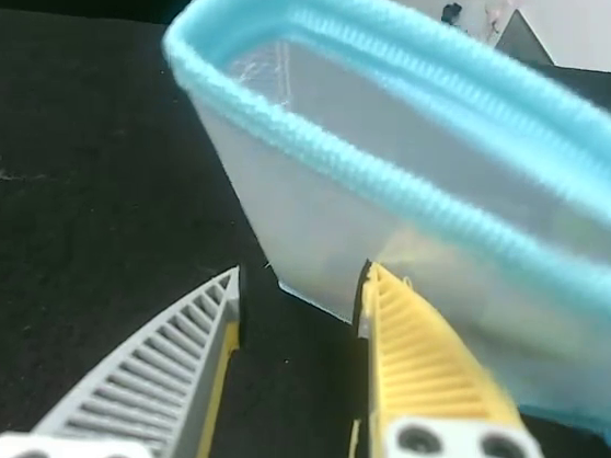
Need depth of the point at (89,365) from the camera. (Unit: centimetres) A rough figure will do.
About 26 cm.
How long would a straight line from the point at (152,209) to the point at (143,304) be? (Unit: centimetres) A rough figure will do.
I get 7 cm.
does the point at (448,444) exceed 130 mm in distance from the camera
no
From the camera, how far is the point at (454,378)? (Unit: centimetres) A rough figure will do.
The depth is 9 cm.
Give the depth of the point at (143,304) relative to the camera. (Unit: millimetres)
The depth is 283 mm.
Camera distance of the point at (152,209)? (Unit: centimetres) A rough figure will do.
It's roughly 33 cm from the lens.
